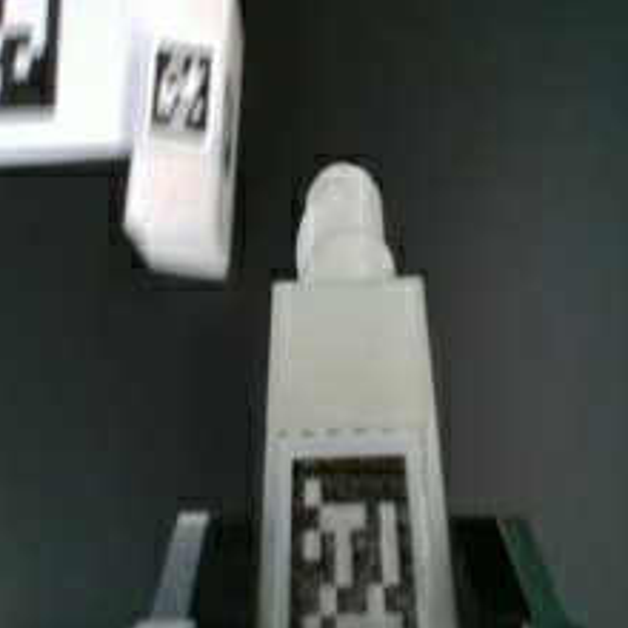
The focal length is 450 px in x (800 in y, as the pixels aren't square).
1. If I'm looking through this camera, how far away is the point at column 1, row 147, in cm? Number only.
18.7
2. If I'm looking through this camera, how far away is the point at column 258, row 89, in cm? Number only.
19.4
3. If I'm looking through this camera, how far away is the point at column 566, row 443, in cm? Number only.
17.8
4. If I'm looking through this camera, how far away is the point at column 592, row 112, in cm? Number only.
19.7
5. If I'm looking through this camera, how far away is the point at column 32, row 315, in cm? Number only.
17.9
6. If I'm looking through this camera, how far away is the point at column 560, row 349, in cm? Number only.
18.3
